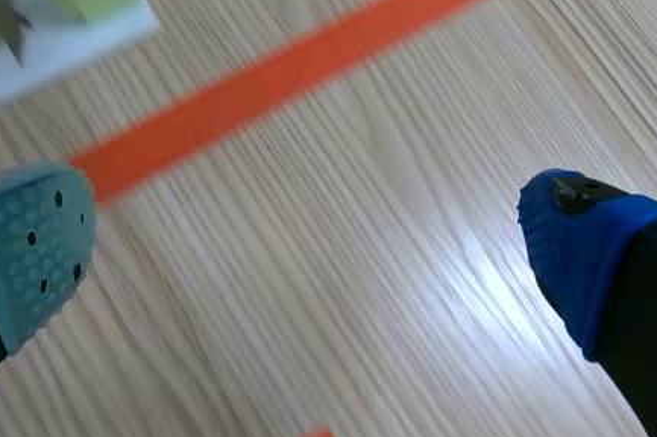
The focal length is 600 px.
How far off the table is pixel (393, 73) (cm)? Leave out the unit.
0.0
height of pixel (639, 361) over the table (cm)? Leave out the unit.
11.1
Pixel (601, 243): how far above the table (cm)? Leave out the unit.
11.1
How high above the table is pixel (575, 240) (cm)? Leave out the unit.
10.5
